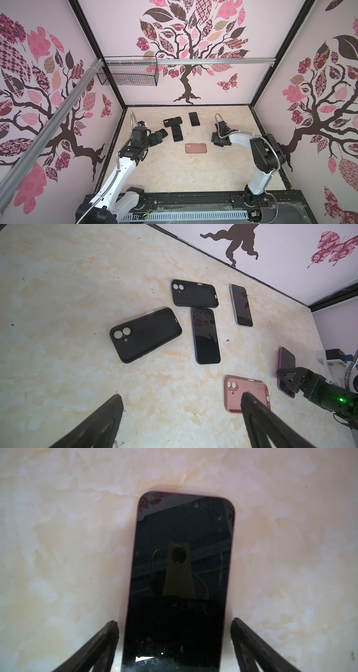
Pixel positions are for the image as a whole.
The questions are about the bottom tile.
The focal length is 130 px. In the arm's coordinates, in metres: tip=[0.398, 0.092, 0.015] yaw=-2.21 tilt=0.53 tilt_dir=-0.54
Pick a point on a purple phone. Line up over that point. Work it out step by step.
Purple phone: pixel (180, 574)
Going straight down, the gripper lands at: (172, 626)
Gap right in the picture ≈ 0.006 m
Gap up in the picture ≈ 0.037 m
Picture right, in the arm's axes = (cos(yaw), sin(yaw)) = (cos(-2.21), sin(-2.21)) = (-0.597, -0.803)
Picture up, in the arm's axes = (-sin(yaw), cos(yaw)) = (0.803, -0.597)
Move = gap right · picture right + gap up · picture up = 0.006 · (-0.597, -0.803) + 0.037 · (0.803, -0.597) = (0.026, -0.027) m
Target = tip + move = (0.398, 0.092) + (0.026, -0.027) = (0.424, 0.065) m
Length of the move = √(0.026² + (-0.027)²) = 0.037 m
Already lined up (within 0.02 m)? 0.037 ≥ 0.02, so no
